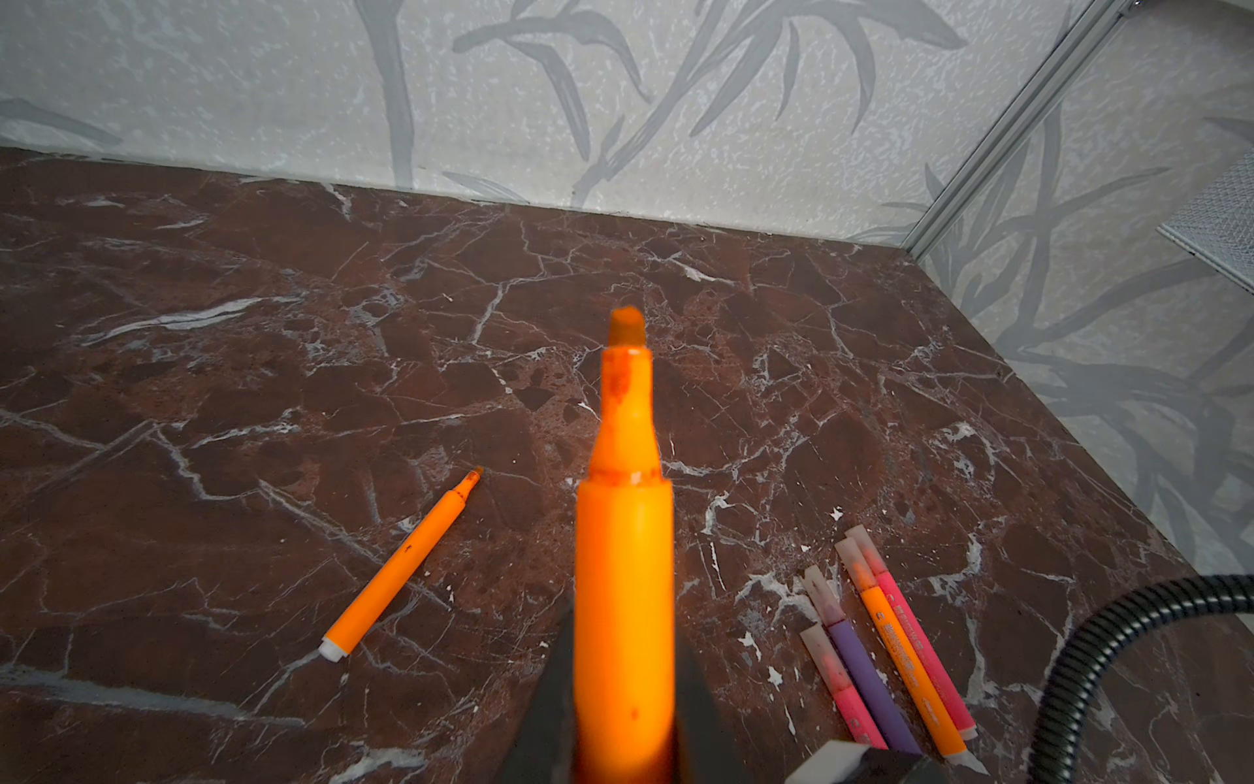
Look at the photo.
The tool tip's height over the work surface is 0.190 m.
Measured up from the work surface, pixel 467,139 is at 0.043 m.
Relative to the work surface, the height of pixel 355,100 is 0.063 m.
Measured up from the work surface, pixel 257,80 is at 0.065 m.
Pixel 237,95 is 0.050 m above the work surface.
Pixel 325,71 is 0.083 m above the work surface.
